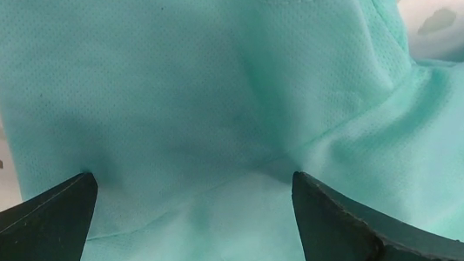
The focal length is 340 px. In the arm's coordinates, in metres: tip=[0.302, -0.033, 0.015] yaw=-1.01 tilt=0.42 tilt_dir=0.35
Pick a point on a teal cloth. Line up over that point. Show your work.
Teal cloth: at (194, 57)
Where the gripper would land: (192, 178)
Gap right in the picture ≈ 0.002 m
Gap up in the picture ≈ 0.053 m
Picture right, in the arm's axes = (cos(yaw), sin(yaw)) = (cos(-1.01), sin(-1.01)) = (0.532, -0.847)
Picture up, in the arm's axes = (-sin(yaw), cos(yaw)) = (0.847, 0.532)
Move = gap right × picture right + gap up × picture up = 0.002 × (0.532, -0.847) + 0.053 × (0.847, 0.532) = (0.046, 0.027) m
New position = tip + move = (0.302, -0.033) + (0.046, 0.027) = (0.348, -0.006) m
Distance to move = √(0.046² + 0.027²) = 0.053 m
Lined up to begin with (within 0.02 m)? 0.053 ≥ 0.02, so no
